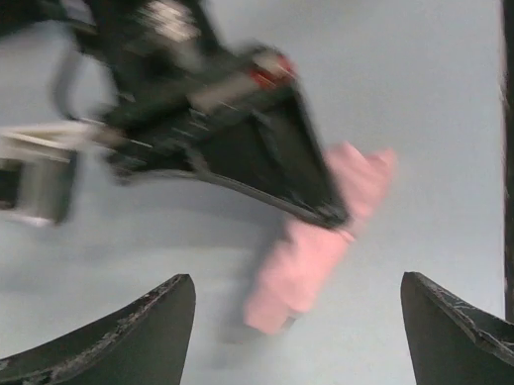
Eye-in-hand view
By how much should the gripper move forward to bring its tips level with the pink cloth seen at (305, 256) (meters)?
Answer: 0.058
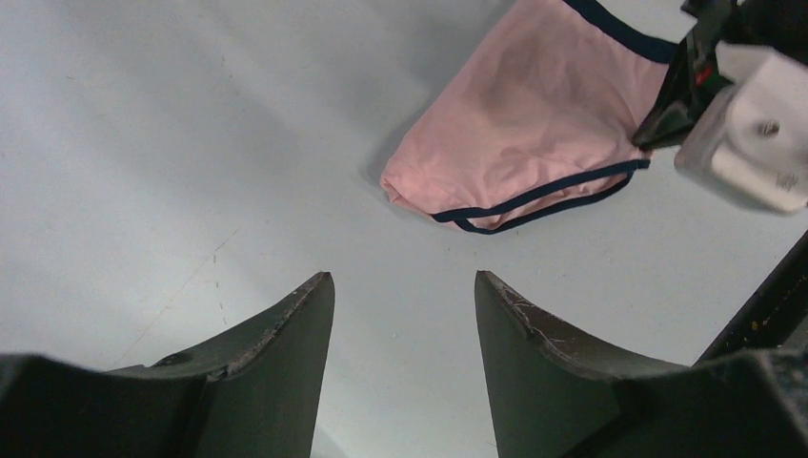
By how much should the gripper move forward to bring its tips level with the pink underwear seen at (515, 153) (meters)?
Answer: 0.166
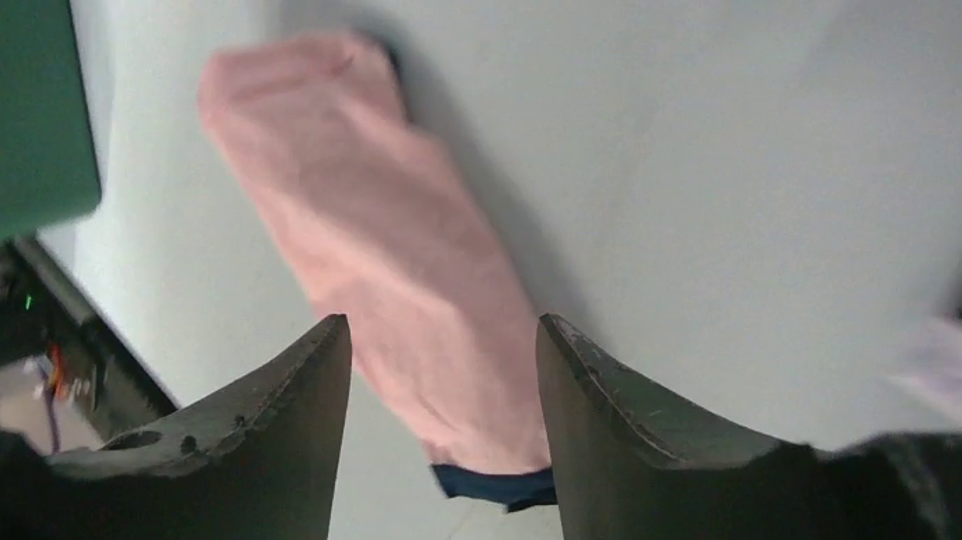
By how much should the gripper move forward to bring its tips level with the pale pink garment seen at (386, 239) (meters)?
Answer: 0.067
